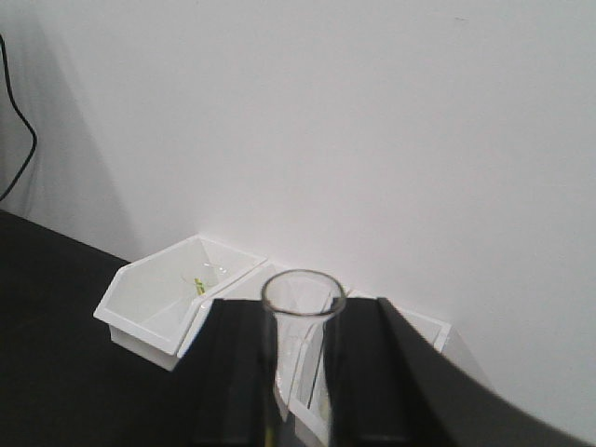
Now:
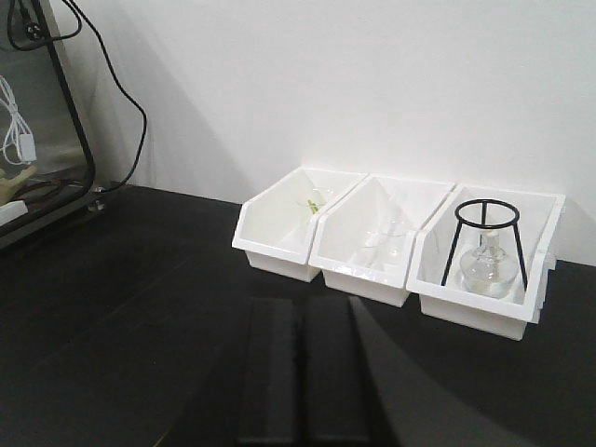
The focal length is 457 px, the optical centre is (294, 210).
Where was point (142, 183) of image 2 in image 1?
[13, 211]
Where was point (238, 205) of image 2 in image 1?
[119, 262]
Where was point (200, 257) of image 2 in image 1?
[54, 318]
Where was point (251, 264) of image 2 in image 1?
[113, 339]
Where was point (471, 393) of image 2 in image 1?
out of view
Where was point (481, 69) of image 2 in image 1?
[394, 185]
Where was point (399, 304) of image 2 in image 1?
hidden
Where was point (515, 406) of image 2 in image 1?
out of view
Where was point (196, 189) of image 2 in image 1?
[75, 231]
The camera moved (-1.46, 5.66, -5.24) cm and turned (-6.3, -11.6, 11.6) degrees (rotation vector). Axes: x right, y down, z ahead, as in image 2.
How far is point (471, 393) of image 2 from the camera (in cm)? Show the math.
Same point in image 1: out of view, so can't triangulate
Estimated depth ≈ 52.5 cm
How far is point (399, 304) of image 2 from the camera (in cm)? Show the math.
Same point in image 1: hidden, so can't triangulate
Estimated depth ≈ 66.9 cm
